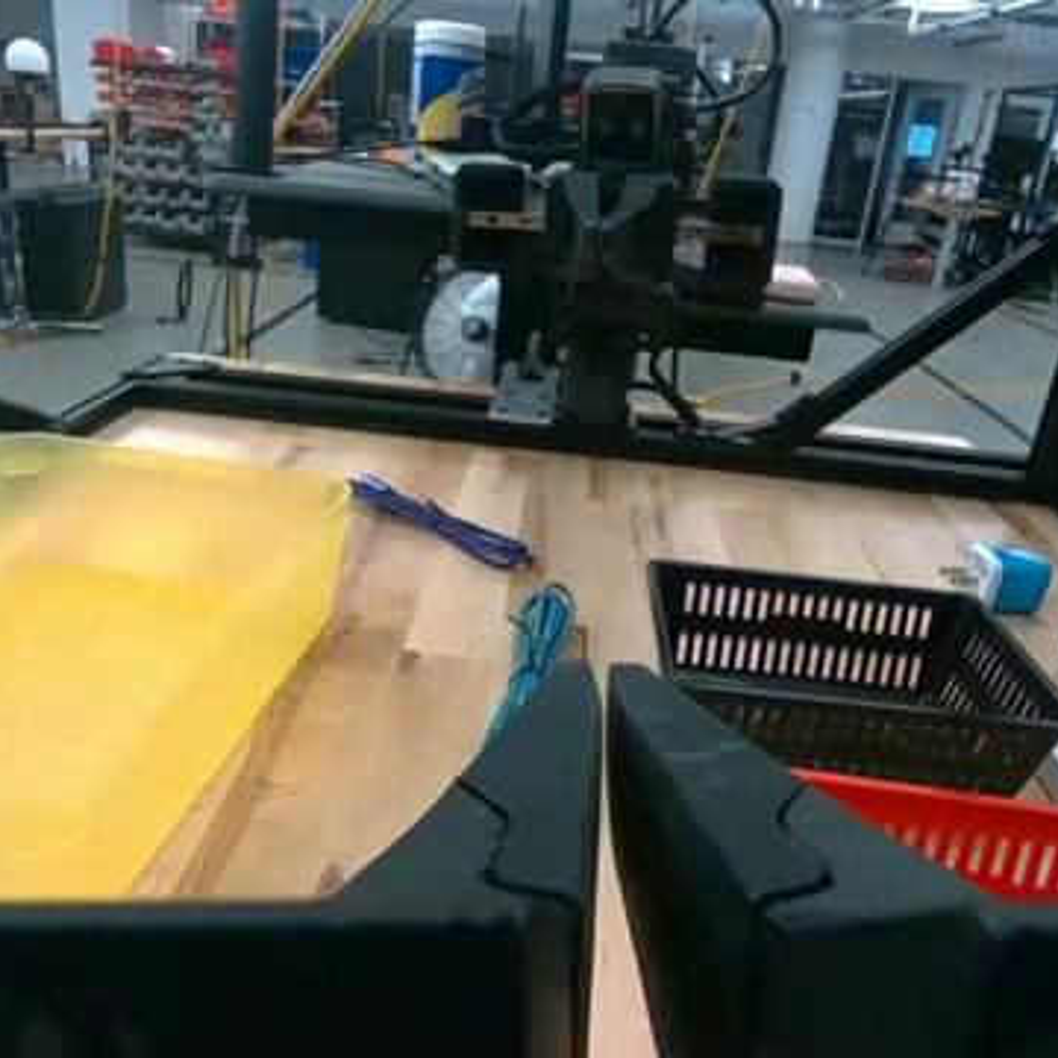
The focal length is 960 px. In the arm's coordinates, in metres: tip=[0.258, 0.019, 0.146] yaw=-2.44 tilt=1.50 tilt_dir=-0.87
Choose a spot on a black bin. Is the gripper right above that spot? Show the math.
Black bin: pixel (871, 677)
Spot straight below the gripper: below the picture
Gap right in the picture ≈ 0.181 m
Gap up in the picture ≈ 0.310 m
Picture right, in the arm's axes = (cos(yaw), sin(yaw)) = (cos(-2.44), sin(-2.44)) = (-0.764, -0.645)
Picture up, in the arm's axes = (-sin(yaw), cos(yaw)) = (0.645, -0.764)
Move = gap right × picture right + gap up × picture up = 0.181 × (-0.764, -0.645) + 0.310 × (0.645, -0.764) = (0.062, -0.354) m
Target = tip + move = (0.258, 0.019) + (0.062, -0.354) = (0.320, -0.335) m
Length of the move = √(0.062² + (-0.354)²) = 0.359 m
Lined up (within 0.02 m)? 0.359 ≥ 0.02, so no
